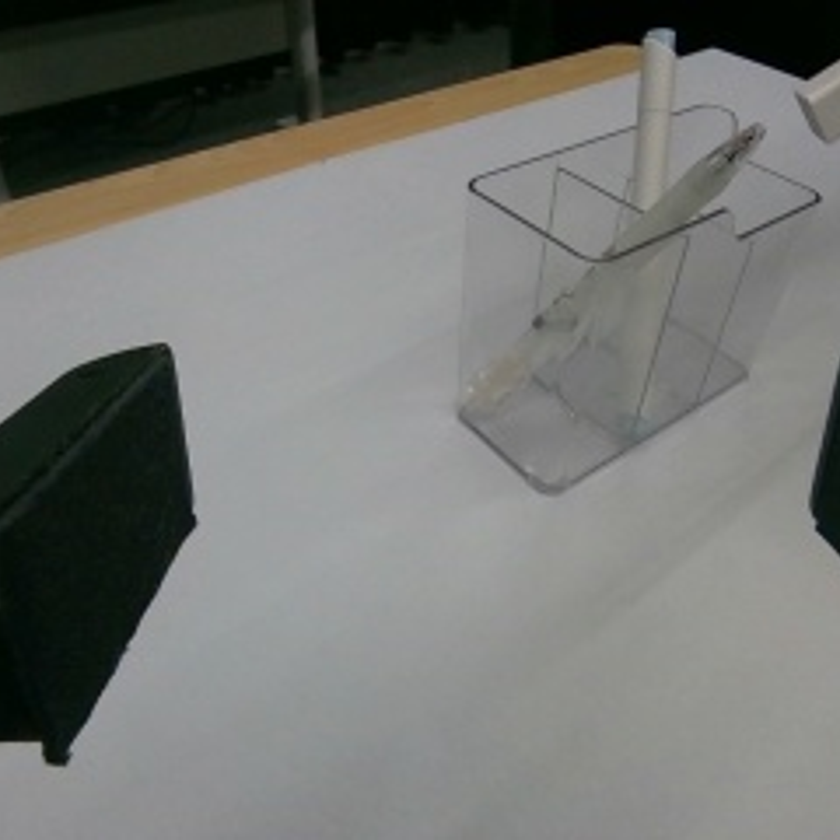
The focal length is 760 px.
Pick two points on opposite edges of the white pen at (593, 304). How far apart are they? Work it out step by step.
Actual size ≈ 13.4 cm
Endpoints: (478, 416), (755, 149)
Apparent size = sqrt((755 - 478)^2 + (416 - 149)^2) = 385 px
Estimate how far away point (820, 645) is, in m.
0.24
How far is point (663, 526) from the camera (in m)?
0.28
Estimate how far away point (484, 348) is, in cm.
27.7
